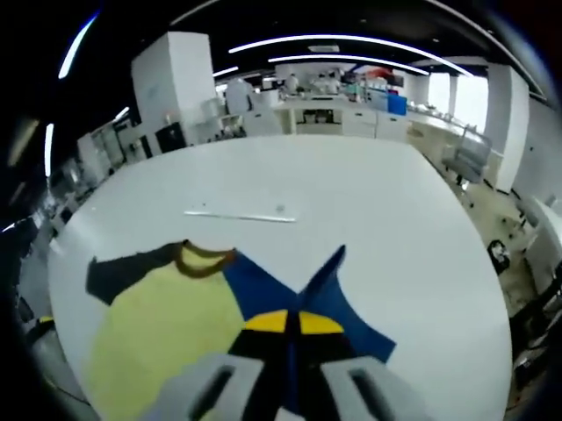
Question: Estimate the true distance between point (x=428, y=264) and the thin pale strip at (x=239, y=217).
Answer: 37.8 centimeters

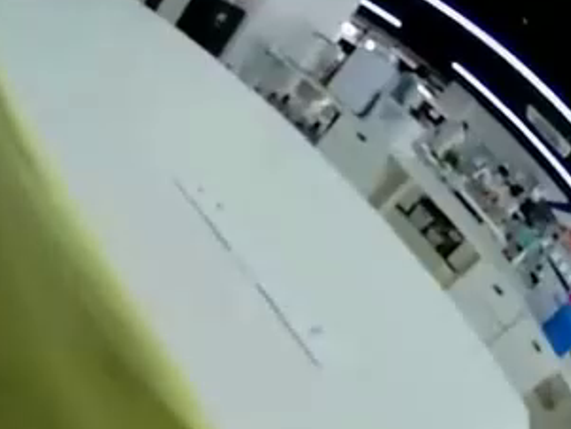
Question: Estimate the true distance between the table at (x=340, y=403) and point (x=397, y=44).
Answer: 616.4 centimeters

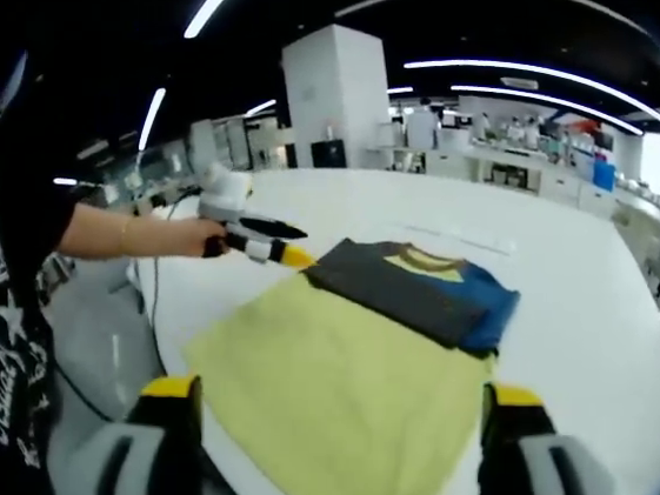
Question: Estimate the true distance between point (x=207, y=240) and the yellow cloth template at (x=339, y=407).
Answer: 27.2 centimeters

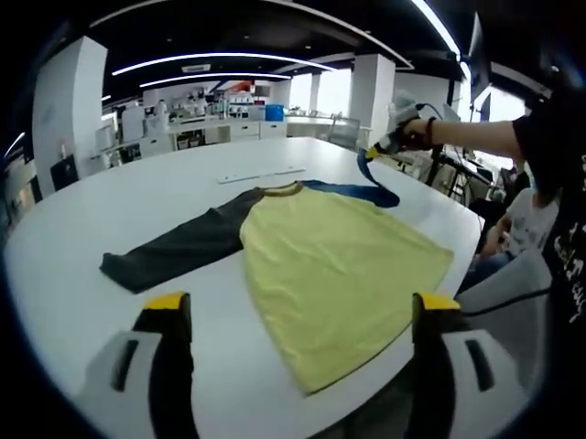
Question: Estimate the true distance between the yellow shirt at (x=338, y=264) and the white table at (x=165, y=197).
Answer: 46.8 centimeters

